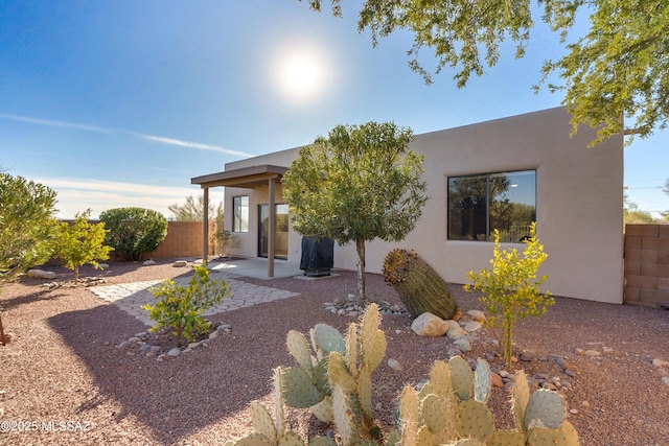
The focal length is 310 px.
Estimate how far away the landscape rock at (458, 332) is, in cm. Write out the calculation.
Endpoints: (446, 336), (467, 332)
Physical size: about 26.8 cm
Size in the image = sqrt((467 - 446)^2 + (336 - 332)^2) = 21 px
Distance from the camera = focal length * physical size / size in the image = 310 * 26.8 / 21 = 395.6 cm
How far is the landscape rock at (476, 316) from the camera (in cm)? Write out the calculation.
Endpoints: (466, 312), (486, 318)
Physical size: about 32.5 cm
Size in the image = sqrt((486 - 466)^2 + (318 - 312)^2) = 21 px
Distance from the camera = focal length * physical size / size in the image = 310 * 32.5 / 21 = 479.8 cm
